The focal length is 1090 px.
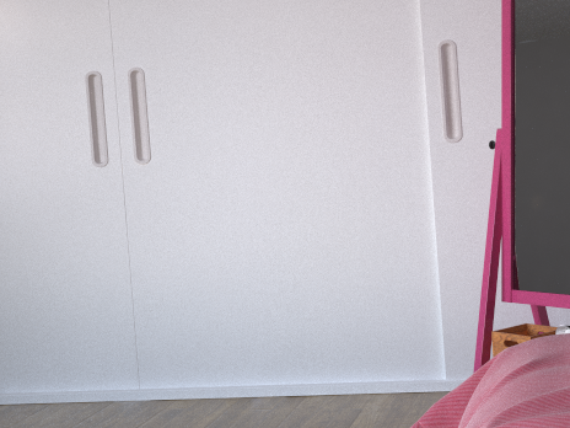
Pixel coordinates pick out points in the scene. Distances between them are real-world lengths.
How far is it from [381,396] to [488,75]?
1.16m

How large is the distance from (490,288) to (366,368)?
677mm

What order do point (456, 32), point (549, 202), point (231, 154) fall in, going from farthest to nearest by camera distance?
point (231, 154)
point (456, 32)
point (549, 202)

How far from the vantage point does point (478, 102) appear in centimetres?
363

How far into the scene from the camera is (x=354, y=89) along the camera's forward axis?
3762 millimetres

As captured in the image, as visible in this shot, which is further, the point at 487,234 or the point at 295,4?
the point at 295,4

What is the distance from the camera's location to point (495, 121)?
143 inches

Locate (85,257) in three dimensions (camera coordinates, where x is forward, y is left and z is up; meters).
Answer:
(4.08, 0.73, -0.16)

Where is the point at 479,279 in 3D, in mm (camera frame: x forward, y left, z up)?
(3684, -665, -225)

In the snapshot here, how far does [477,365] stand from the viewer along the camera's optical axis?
10.9 feet

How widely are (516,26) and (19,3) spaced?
1.86 meters

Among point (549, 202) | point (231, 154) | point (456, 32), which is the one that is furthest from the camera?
point (231, 154)

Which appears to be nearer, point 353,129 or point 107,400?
point 353,129

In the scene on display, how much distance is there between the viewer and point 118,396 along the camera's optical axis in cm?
406

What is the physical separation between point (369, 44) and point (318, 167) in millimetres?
464

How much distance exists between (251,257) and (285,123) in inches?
19.4

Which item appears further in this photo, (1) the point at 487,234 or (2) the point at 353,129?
(2) the point at 353,129

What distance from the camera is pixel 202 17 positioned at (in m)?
3.89

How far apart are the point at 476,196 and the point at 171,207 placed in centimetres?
110

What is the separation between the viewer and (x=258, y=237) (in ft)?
12.8

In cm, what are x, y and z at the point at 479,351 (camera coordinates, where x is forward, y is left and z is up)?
(334, -60, -42)

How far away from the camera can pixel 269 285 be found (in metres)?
3.90

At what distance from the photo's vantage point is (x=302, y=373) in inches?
153
